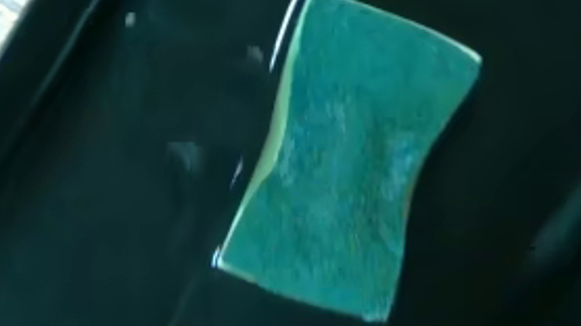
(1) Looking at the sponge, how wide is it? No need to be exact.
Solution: 5 centimetres
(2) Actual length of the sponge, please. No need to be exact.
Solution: 9 centimetres
